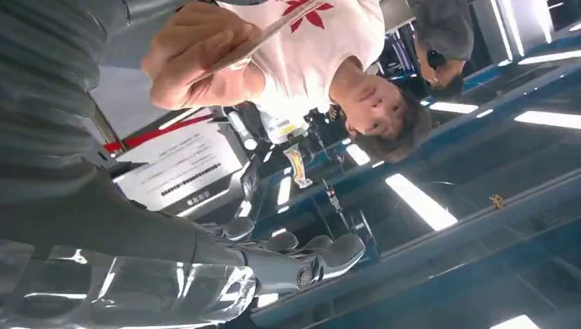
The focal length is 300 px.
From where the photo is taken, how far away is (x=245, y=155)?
7.578m
